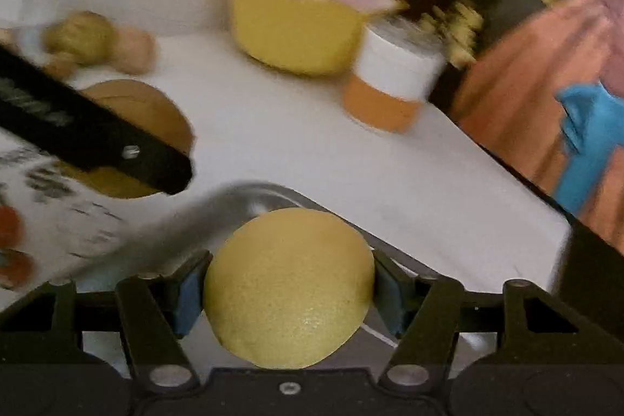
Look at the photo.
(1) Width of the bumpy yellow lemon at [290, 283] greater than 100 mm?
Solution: No
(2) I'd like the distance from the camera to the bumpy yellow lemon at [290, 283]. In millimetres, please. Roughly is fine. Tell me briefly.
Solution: It's roughly 108 mm from the lens.
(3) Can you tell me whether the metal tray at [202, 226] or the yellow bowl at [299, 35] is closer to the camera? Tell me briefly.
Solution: Looks like the metal tray.
